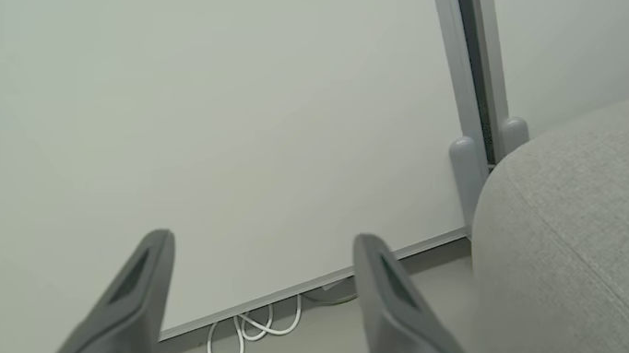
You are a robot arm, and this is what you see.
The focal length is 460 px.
The surface at (486, 120) further away than the surface at (88, 63)? Yes or no?
yes
whats closer to the camera the surface at (121, 209) or the surface at (213, 17)
surface at (213, 17)
the depth at the surface at (372, 206)? Measure in inches. Leave out the unit.
29.4
The surface at (252, 244) is how far from the camera? Measure in inches. Leave out the unit.
29.3
